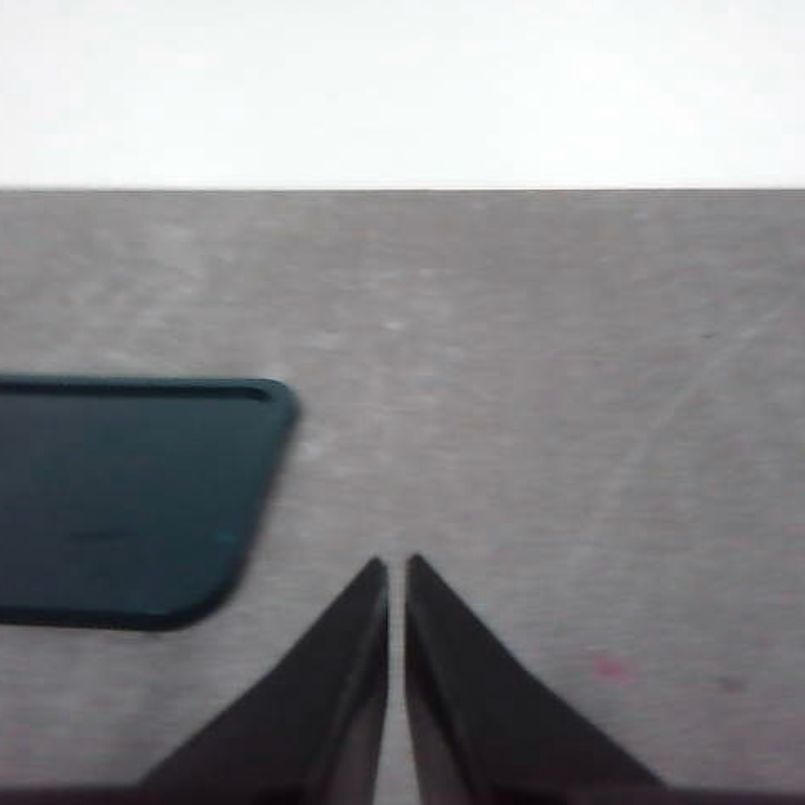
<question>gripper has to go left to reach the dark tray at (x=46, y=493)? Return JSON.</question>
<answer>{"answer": true}</answer>
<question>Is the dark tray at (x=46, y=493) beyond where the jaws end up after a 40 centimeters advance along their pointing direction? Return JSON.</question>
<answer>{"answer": false}</answer>
